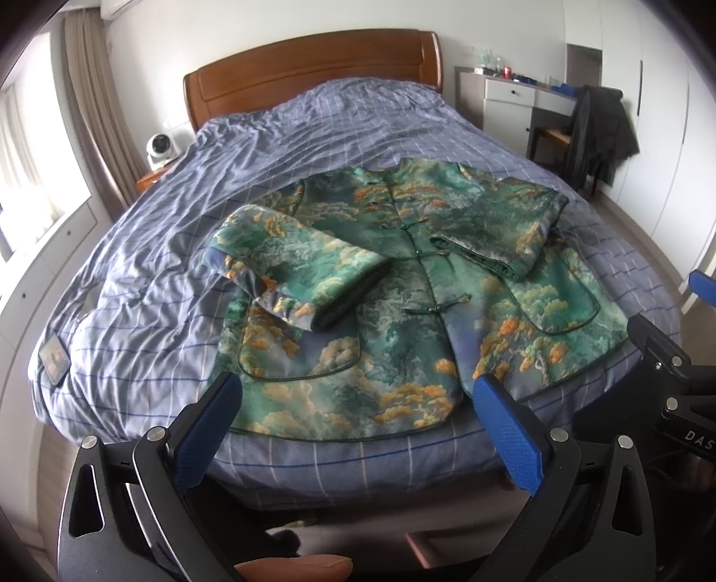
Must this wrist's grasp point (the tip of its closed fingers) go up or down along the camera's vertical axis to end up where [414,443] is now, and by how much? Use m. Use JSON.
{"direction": "down", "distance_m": 0.105}

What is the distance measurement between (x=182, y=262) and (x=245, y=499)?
0.419 metres

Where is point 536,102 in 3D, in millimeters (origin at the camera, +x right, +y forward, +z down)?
(1170, 1152, -1252)

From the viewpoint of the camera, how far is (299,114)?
1.224 meters

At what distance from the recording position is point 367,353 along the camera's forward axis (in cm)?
28.0

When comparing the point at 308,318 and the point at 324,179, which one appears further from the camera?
the point at 324,179

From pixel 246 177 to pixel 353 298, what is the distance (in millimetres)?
595

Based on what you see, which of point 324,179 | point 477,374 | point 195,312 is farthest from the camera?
point 324,179

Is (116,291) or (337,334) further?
(116,291)

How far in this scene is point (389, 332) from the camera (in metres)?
0.293

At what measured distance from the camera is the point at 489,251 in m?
0.331

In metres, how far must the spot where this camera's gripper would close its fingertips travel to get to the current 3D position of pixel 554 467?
0.098

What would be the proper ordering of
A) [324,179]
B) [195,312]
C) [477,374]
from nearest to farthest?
1. [477,374]
2. [195,312]
3. [324,179]

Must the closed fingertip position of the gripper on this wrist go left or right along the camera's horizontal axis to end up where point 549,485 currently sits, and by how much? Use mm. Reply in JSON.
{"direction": "right", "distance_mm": 50}

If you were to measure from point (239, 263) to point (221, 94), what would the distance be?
5.668ft

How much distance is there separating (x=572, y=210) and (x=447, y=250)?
0.448 metres

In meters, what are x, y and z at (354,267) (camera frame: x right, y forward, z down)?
(0.000, 0.324, -0.036)

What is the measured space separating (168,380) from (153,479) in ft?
1.006

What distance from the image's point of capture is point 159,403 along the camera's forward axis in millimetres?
270

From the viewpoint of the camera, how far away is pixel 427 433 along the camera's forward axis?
236 mm

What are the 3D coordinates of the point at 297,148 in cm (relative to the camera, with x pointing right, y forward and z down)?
(-19.6, 84.2, -51.0)

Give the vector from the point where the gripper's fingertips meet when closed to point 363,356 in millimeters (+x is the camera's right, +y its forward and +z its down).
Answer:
(9, 147, 25)

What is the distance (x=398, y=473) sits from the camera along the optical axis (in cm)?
23.5

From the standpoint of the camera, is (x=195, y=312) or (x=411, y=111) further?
(x=411, y=111)

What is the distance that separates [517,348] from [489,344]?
34 mm

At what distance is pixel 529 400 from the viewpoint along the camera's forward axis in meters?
0.236

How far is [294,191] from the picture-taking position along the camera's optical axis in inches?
21.02
